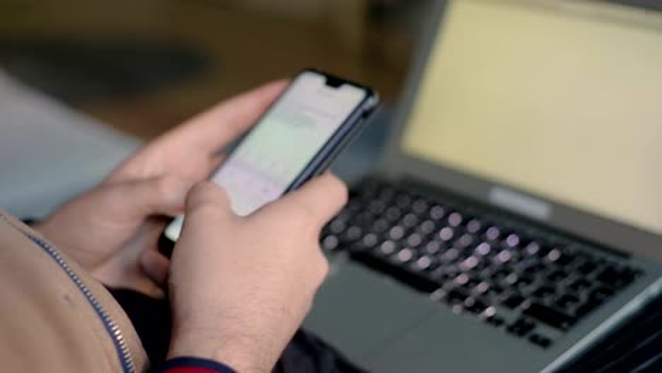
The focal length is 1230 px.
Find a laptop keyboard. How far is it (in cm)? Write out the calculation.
Pixel: (477, 259)
Opposite edges: (338, 216), (613, 295)
Size in pixels = sqrt((613 - 338)**2 + (295 - 216)**2) = 286 px
Real size ~ 24.1 cm
Depth = focal length * real size / size in pixels = 1230 * 24.1 / 286 = 103.6 cm
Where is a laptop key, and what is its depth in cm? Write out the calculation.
Pixel: (396, 271)
Opposite edges: (351, 253), (437, 288)
Size in pixels = sqrt((437 - 351)**2 + (288 - 253)**2) = 93 px
Real size ~ 7.8 cm
Depth = focal length * real size / size in pixels = 1230 * 7.8 / 93 = 103.2 cm
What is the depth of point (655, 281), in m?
0.966
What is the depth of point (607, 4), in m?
1.057
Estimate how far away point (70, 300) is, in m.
0.795
